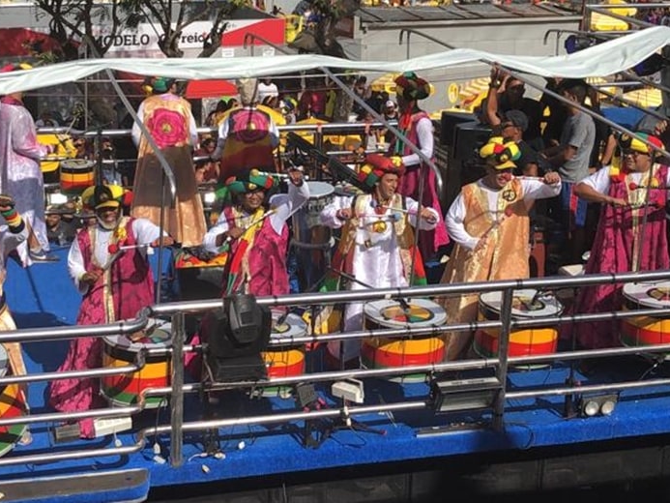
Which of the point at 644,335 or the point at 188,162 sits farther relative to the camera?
the point at 188,162

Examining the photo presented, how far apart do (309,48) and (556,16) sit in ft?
17.3

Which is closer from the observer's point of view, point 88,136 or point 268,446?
point 268,446

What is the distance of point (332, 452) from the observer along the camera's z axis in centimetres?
536

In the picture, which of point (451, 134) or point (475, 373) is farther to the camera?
point (451, 134)

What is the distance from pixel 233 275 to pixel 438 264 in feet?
9.41

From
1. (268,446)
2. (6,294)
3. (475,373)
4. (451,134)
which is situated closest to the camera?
(268,446)

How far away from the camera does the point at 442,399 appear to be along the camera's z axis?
17.1 feet

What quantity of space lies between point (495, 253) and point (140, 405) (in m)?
2.67

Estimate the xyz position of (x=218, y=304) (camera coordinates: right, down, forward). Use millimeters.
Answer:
(-548, 249, 4855)

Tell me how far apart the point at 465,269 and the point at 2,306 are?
9.42 feet

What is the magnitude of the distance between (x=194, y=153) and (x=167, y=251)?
1051 millimetres

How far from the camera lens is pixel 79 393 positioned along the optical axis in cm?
565

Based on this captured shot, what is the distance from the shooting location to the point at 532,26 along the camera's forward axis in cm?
2119

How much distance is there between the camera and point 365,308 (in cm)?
591

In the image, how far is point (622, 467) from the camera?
6.07 m

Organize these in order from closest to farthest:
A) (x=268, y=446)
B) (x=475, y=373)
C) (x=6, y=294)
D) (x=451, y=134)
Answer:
(x=268, y=446), (x=475, y=373), (x=6, y=294), (x=451, y=134)

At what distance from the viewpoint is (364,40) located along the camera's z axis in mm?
20194

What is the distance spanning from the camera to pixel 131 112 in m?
6.01

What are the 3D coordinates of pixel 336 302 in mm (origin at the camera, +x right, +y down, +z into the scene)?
(9, 246, 4998)

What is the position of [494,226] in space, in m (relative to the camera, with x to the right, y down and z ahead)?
(1.00, -0.15, 6.50)

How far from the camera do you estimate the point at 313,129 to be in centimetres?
901

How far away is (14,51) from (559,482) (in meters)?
12.6
